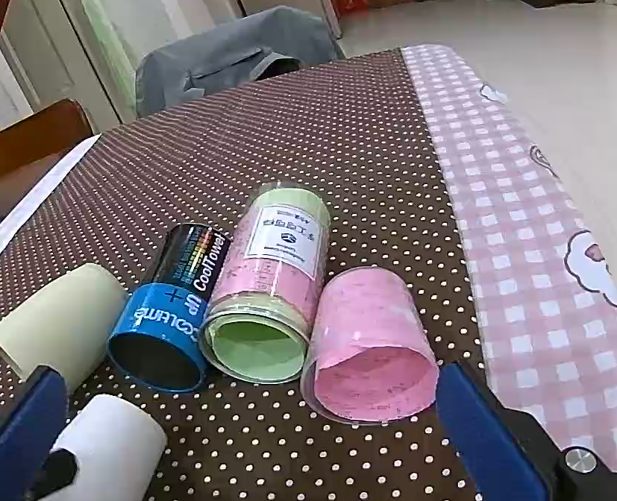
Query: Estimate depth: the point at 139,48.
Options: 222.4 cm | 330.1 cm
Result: 222.4 cm
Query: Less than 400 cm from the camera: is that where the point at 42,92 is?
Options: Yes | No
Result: Yes
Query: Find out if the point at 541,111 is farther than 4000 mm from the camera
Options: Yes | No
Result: No
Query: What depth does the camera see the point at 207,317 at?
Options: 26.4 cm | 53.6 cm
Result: 26.4 cm
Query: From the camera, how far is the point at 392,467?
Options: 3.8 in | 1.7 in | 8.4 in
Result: 8.4 in
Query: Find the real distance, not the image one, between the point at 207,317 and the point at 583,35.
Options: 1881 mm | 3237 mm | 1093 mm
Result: 3237 mm
